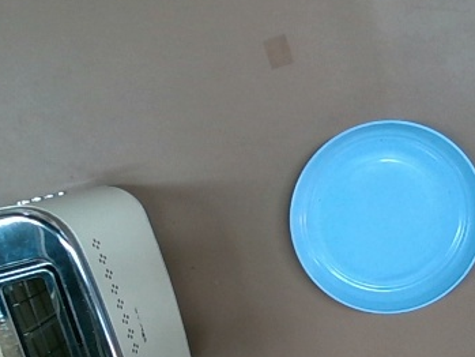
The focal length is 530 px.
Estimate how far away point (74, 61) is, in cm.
54.6
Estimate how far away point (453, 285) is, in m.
0.550
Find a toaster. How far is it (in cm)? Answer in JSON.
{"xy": [64, 266], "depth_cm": 39.2}
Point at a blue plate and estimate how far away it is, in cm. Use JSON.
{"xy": [388, 206], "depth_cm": 55.0}
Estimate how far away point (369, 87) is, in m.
0.538
